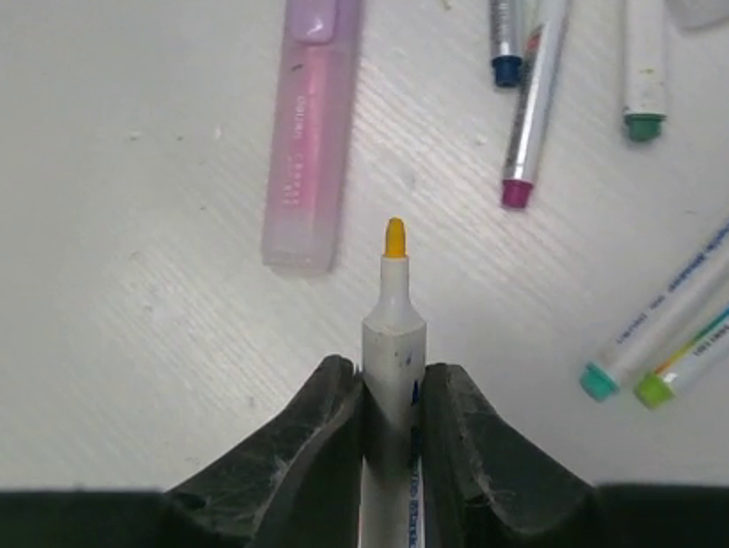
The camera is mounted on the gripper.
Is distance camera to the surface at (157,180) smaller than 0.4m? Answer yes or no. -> yes
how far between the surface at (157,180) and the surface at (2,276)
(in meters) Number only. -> 0.066
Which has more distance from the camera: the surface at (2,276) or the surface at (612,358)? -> surface at (2,276)
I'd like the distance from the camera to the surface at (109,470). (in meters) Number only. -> 0.245
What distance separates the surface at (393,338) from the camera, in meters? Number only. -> 0.134
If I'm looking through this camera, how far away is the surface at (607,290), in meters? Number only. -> 0.222
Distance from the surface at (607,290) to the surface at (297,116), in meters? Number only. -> 0.115
